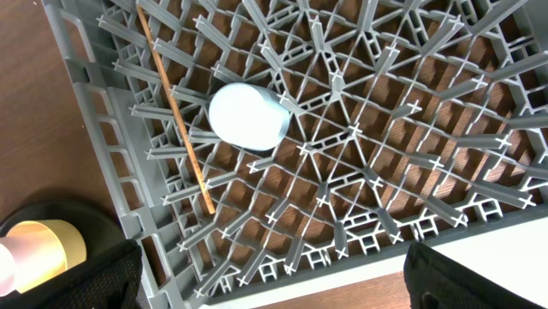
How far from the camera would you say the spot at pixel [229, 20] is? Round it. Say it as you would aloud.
thirty-seven centimetres
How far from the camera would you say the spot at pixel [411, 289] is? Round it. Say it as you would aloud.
nine centimetres
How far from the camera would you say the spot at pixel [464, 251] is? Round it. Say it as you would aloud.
thirty-one centimetres
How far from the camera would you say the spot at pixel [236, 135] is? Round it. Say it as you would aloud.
twenty-seven centimetres
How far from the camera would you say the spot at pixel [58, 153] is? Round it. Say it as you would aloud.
forty-five centimetres
